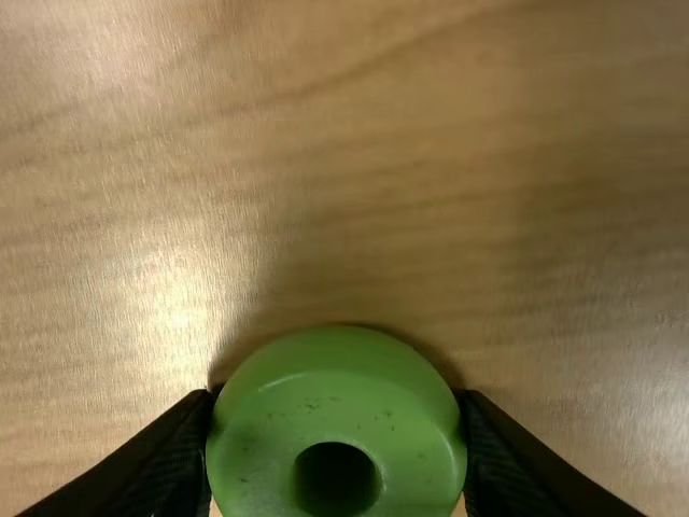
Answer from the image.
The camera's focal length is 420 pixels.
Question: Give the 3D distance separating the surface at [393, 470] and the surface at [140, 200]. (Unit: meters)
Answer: 0.074 m

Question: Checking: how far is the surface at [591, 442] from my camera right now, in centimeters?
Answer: 9.6 cm

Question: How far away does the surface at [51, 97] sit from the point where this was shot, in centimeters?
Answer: 8.2 cm

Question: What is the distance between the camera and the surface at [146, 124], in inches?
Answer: 3.2 in

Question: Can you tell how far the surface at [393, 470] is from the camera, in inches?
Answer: 3.2 in

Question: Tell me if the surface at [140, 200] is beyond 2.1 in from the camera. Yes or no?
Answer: Yes

